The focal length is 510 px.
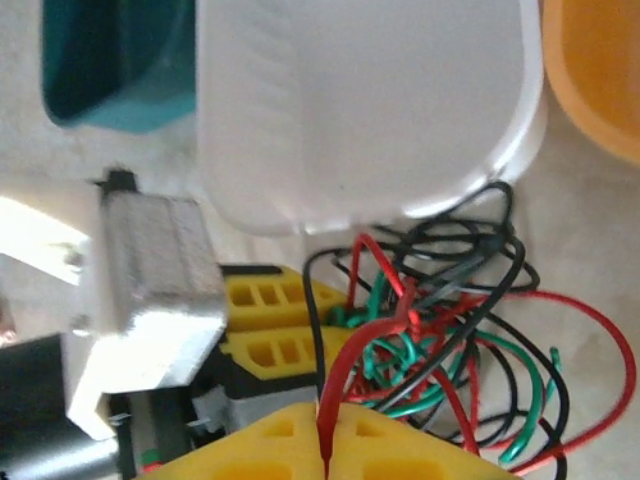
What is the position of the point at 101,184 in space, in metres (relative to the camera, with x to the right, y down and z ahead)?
(-0.058, -0.015, 0.133)

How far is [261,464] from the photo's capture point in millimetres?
70

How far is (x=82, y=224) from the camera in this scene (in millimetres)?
126

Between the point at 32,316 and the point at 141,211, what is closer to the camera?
the point at 141,211

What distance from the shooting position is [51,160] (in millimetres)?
480

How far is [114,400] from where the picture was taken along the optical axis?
6.37 inches

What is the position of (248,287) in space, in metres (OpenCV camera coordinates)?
(-0.028, 0.019, 0.197)

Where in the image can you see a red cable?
(337, 376)

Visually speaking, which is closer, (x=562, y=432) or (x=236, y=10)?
(x=562, y=432)

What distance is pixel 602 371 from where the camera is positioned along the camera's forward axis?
0.648ft

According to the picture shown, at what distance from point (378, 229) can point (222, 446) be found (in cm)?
19.6

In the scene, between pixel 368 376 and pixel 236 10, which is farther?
pixel 236 10

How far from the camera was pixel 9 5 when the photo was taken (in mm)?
576

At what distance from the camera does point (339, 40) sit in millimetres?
288

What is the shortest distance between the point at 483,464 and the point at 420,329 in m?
0.145

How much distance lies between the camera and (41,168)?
19.34 inches

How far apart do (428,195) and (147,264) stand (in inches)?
3.96

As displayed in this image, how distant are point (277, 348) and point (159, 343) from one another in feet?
0.210
